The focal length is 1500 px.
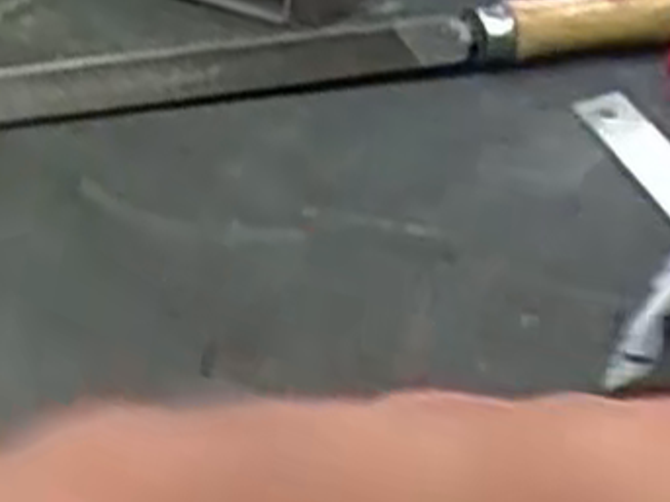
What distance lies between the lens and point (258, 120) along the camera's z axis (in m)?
0.392

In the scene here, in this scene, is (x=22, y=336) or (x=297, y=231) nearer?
(x=22, y=336)

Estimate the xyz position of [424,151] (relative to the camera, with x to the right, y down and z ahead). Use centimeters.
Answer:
(2.3, -2.6, 39.5)

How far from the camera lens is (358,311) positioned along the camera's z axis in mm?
317

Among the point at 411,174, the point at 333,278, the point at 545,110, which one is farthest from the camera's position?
the point at 545,110

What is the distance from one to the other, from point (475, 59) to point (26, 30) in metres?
0.135

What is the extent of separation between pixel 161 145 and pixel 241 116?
0.087 feet

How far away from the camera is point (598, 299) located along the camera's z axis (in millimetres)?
322

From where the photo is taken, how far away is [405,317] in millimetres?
315

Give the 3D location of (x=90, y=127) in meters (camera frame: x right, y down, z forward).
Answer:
(-0.063, -0.032, 0.386)

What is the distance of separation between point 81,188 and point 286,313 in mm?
72

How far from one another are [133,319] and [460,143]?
12.4 centimetres

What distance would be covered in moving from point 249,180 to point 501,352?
8.9 centimetres

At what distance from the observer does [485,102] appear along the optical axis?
16.67 inches

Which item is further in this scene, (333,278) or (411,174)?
(411,174)

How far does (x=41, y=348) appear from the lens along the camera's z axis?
29.1cm

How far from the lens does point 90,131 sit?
1.263 ft

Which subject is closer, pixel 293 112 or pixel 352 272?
pixel 352 272

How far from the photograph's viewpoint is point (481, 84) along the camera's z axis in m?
0.434

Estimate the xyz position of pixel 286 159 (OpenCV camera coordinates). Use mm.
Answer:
(-12, -23, 374)

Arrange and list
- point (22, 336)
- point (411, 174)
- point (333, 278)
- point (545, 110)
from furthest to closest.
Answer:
point (545, 110) → point (411, 174) → point (333, 278) → point (22, 336)

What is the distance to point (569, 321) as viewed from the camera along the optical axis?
1.038 ft

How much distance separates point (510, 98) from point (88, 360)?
0.583 ft
